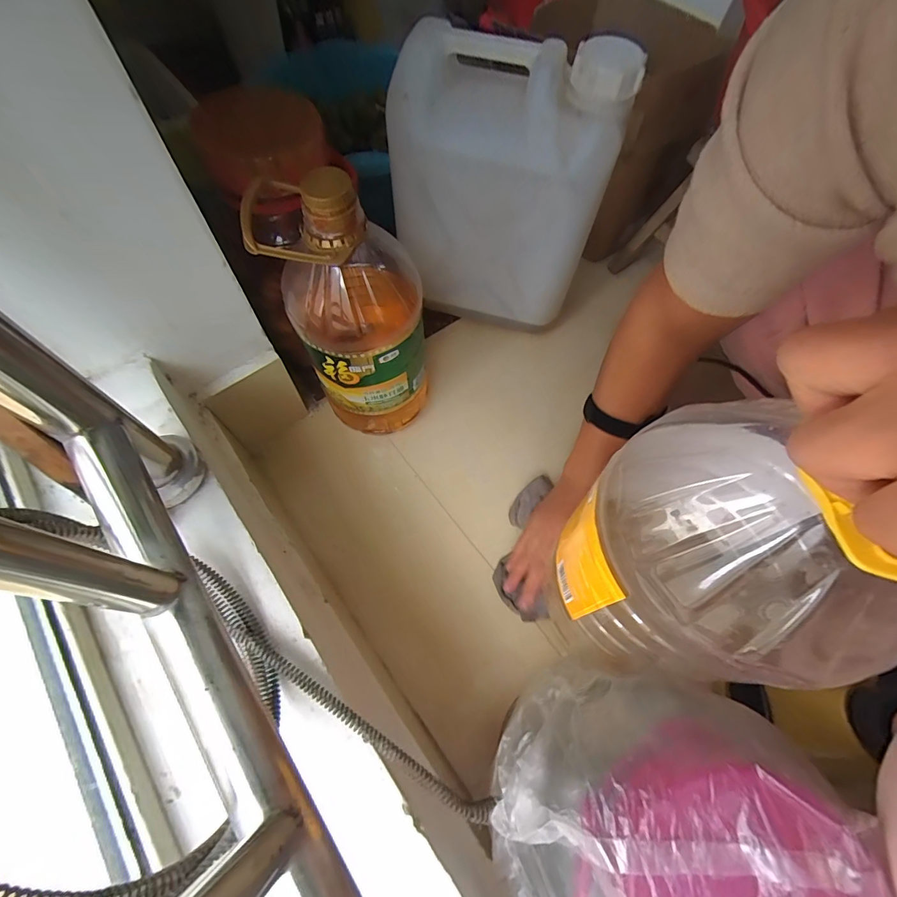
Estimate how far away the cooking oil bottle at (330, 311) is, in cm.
47.0
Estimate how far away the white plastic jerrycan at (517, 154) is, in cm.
53.4
